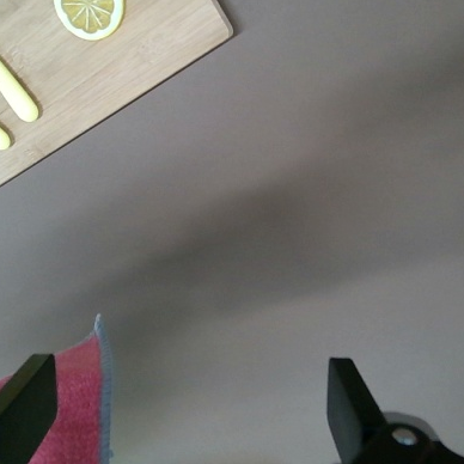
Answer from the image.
The cloth at (73, 404) lies roughly 9.4 centimeters from the fingertips.
